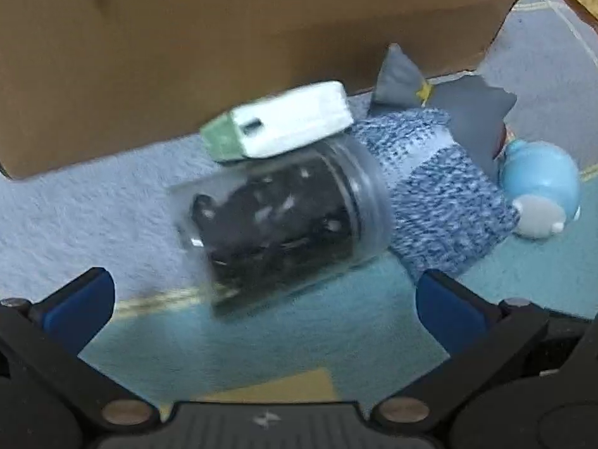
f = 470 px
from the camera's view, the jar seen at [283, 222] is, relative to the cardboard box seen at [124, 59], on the right.
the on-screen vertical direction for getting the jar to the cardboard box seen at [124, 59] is up
